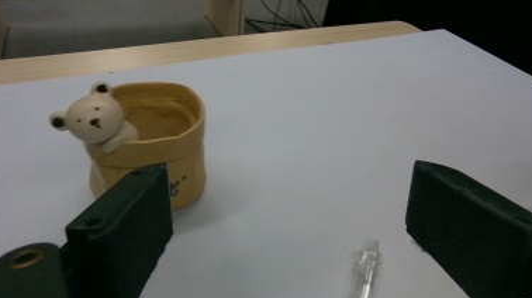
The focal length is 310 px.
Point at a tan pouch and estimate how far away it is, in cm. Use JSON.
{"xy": [163, 106], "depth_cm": 23.4}
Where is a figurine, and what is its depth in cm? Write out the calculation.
Location: (93, 118)
Endpoints: (77, 100), (109, 152)
Size in the image = sqrt((109 - 77)^2 + (152 - 100)^2) = 61 px
Real size ≈ 3.2 cm
Depth = focal length * real size / size in the image = 310 * 3.2 / 61 = 16.3 cm
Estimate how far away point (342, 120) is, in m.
0.34
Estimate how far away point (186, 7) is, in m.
2.20
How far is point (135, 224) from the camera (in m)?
0.07
